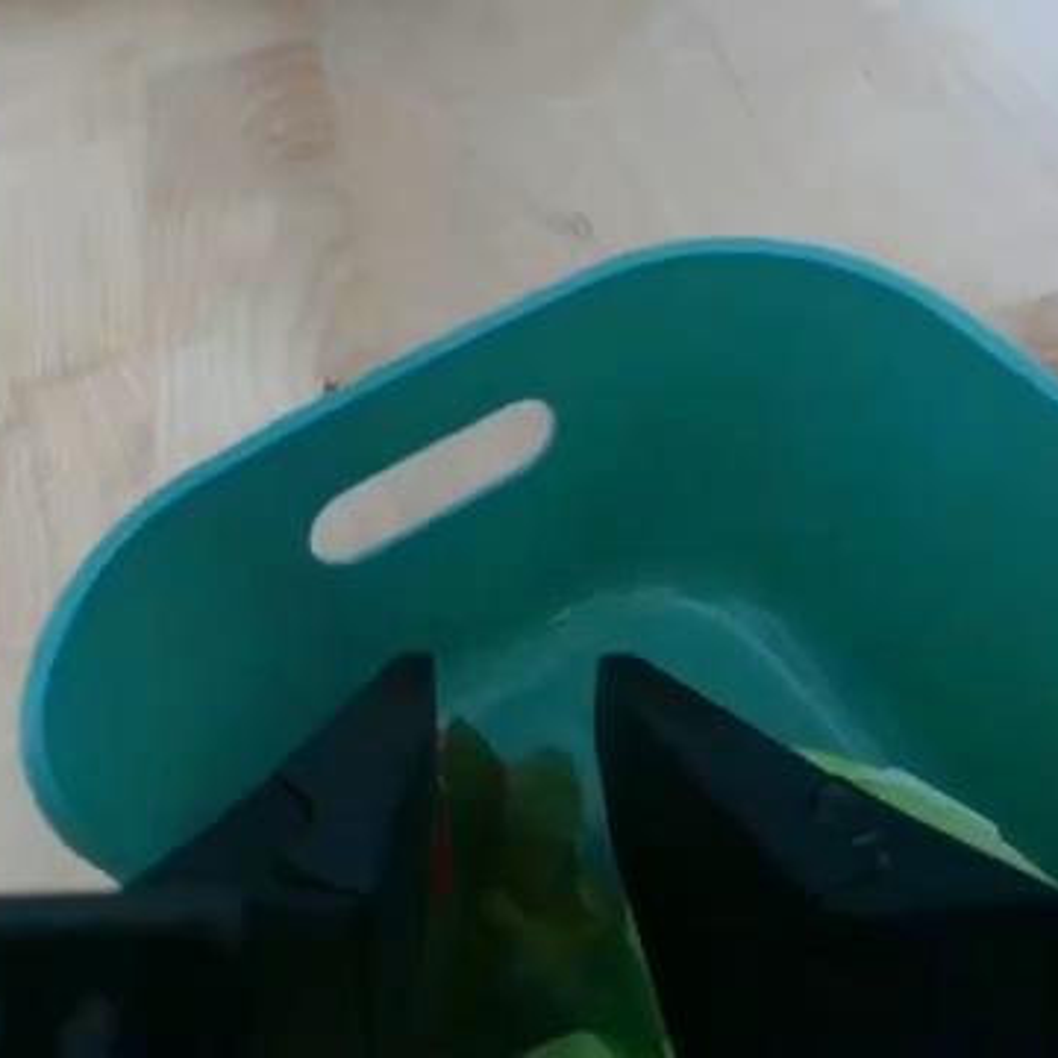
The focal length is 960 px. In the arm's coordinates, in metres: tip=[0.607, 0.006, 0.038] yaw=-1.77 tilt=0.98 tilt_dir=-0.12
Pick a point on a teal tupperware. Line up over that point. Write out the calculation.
Teal tupperware: pixel (900, 504)
Spot straight below the gripper: (529, 760)
Error right in the picture ≈ 0.046 m
Error up in the picture ≈ 0.020 m
Picture right, in the arm's axes = (cos(yaw), sin(yaw)) = (cos(-1.77), sin(-1.77)) = (-0.198, -0.980)
Picture up, in the arm's axes = (-sin(yaw), cos(yaw)) = (0.980, -0.198)
Move = error right × picture right + error up × picture up = 0.046 × (-0.198, -0.980) + 0.020 × (0.980, -0.198) = (0.010, -0.049) m
Goal = tip + move = (0.607, 0.006) + (0.010, -0.049) = (0.617, -0.043) m
Distance to move = √(0.010² + (-0.049)²) = 0.050 m
Lined up already (within 0.02 m)? 0.050 ≥ 0.02, so no
